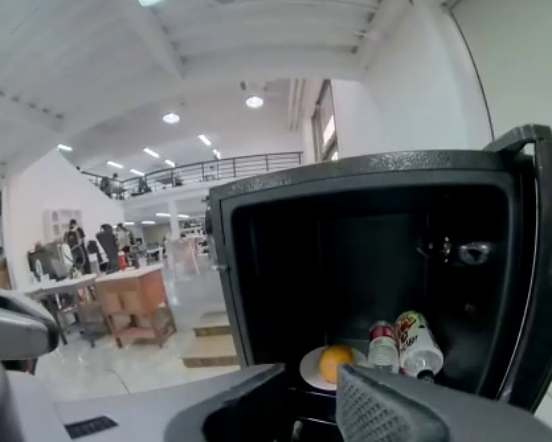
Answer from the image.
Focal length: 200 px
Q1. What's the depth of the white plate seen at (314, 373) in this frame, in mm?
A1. 334 mm.

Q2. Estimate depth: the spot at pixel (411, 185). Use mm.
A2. 181 mm.

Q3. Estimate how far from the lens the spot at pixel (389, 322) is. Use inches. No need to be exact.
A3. 17 in.

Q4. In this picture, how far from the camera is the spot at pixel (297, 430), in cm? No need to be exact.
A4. 31 cm.

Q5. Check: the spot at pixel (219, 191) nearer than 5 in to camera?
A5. Nope.

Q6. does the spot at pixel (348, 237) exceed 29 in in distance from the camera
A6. Nope.

